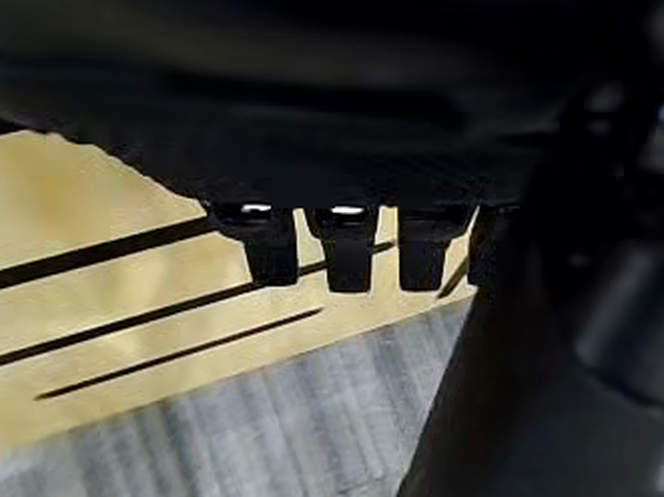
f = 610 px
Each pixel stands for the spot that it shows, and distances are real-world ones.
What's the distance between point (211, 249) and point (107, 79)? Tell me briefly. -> Somewhere around 238 mm.
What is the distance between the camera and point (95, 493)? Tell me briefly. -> 650 mm or so.
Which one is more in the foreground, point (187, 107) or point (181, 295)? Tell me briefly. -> point (187, 107)
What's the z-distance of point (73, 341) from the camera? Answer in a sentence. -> The camera is 362 mm from point (73, 341).
